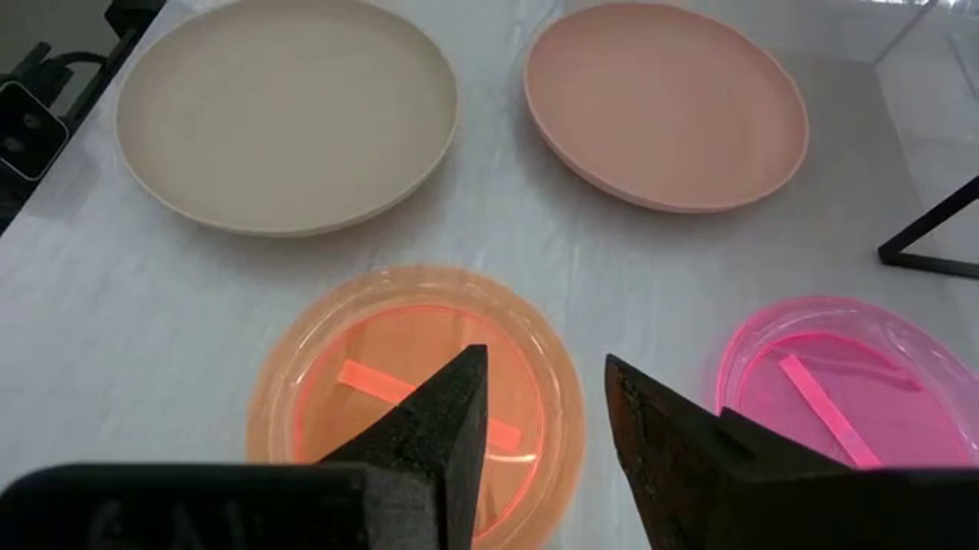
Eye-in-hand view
[request] Checking alignment with the translucent pink plate at pixel (837,375): does the arm go left or right?
[reply] Right
[request] what sideways move puts the gripper in line with the beige plate at pixel (286,101)? Measure in centimetres.
[reply] Left by 14.4 cm
[request] to point at the dusty-pink plate at pixel (667,107) how must the gripper move in left right and up down
Measure in centimetres.
[reply] Right by 11.3 cm, up by 4.6 cm
